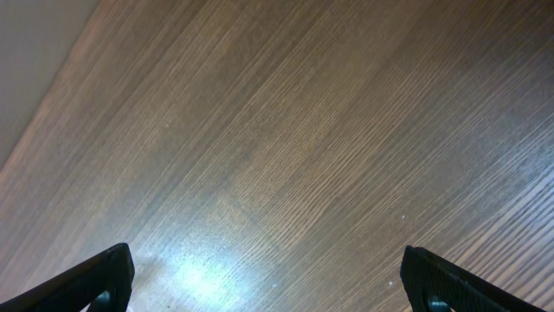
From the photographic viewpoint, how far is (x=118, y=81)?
1.175 ft

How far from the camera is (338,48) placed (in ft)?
0.947

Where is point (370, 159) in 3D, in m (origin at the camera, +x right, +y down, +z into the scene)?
(0.097, 0.004, 0.282)

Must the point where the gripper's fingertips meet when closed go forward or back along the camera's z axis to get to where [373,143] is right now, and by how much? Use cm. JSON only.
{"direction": "forward", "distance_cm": 18.6}

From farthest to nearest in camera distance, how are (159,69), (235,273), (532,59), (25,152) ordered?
(25,152) → (159,69) → (235,273) → (532,59)

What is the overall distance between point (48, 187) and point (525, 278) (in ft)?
1.845

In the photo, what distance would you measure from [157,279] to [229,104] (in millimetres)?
233

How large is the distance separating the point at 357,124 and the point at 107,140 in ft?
1.024

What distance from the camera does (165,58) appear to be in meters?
0.340

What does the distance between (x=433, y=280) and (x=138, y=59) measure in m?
0.379

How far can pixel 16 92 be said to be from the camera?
353 mm

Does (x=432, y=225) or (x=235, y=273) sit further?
(x=235, y=273)

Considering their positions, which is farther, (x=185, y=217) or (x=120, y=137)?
(x=120, y=137)

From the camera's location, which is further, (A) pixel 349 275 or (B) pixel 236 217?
(B) pixel 236 217

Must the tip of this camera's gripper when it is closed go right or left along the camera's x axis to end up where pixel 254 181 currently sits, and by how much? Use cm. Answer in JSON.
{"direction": "left", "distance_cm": 2.2}

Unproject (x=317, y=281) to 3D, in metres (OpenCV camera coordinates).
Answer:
(0.045, 0.134, 0.296)

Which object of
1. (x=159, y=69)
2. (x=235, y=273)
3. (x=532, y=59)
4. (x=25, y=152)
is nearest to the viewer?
(x=532, y=59)

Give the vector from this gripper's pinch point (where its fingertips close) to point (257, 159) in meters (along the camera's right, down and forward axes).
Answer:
(-0.019, -0.029, 0.217)

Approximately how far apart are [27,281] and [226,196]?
33.8 centimetres

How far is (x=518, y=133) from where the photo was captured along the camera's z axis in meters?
0.250

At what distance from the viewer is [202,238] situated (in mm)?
330

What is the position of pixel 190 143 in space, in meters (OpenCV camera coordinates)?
(-0.100, -0.014, 0.333)

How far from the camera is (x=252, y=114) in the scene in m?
0.313

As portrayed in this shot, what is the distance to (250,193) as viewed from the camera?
1.031 feet

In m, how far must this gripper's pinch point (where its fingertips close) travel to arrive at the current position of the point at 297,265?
0.225

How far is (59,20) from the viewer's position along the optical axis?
0.335m

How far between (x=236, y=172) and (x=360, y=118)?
5.74 inches
